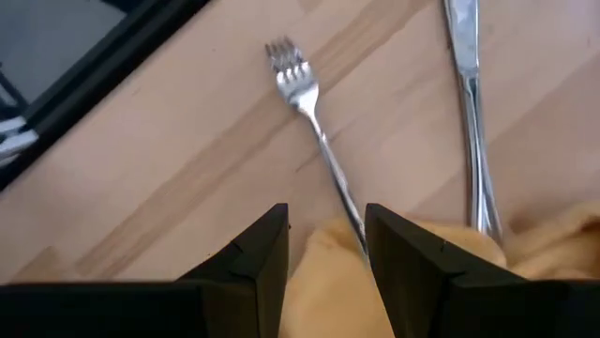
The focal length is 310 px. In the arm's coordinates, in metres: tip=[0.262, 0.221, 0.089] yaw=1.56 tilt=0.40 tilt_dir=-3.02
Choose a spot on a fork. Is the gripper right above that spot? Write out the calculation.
Fork: at (317, 132)
Where the gripper would land: (322, 204)
Gap right in the image ≈ -0.004 m
Gap up in the image ≈ 0.047 m
Image right, in the arm's axes = (cos(yaw), sin(yaw)) = (cos(1.56), sin(1.56)) = (0.011, 1.000)
Image up, in the arm's axes = (-sin(yaw), cos(yaw)) = (-1.000, 0.011)
Move = gap right × image right + gap up × image up = -0.004 × (0.011, 1.000) + 0.047 × (-1.000, 0.011) = (-0.047, -0.003) m
Goal = tip + move = (0.262, 0.221) + (-0.047, -0.003) = (0.215, 0.218) m
Length of the move = √((-0.047)² + (-0.003)²) = 0.047 m
Lined up (within 0.02 m)? 0.047 ≥ 0.02, so no
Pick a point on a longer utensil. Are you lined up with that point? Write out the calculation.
Longer utensil: at (472, 103)
Where the gripper would land: (322, 204)
Gap right in the image ≈ 0.095 m
Gap up in the image ≈ 0.064 m
Image right, in the arm's axes = (cos(yaw), sin(yaw)) = (cos(1.56), sin(1.56)) = (0.011, 1.000)
Image up, in the arm's axes = (-sin(yaw), cos(yaw)) = (-1.000, 0.011)
Move = gap right × image right + gap up × image up = 0.095 × (0.011, 1.000) + 0.064 × (-1.000, 0.011) = (-0.063, 0.096) m
Goal = tip + move = (0.262, 0.221) + (-0.063, 0.096) = (0.199, 0.317) m
Length of the move = √((-0.063)² + 0.096²) = 0.115 m
Lined up (within 0.02 m)? 0.115 ≥ 0.02, so no
